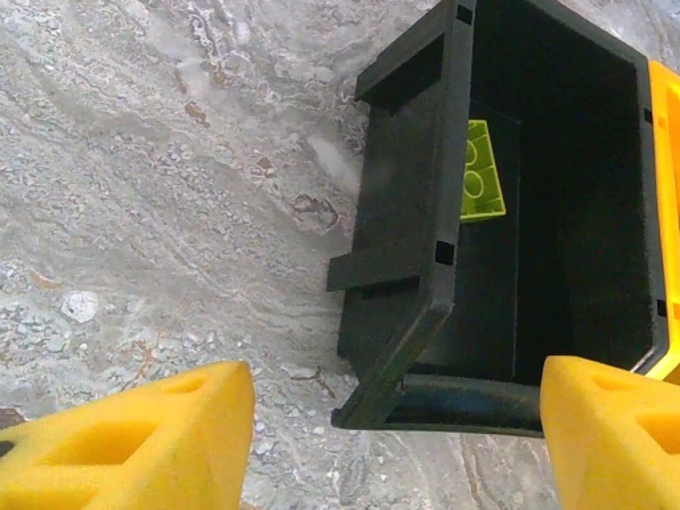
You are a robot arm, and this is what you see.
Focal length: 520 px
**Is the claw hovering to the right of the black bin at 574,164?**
no

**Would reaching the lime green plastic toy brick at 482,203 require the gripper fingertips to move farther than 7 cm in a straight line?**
yes

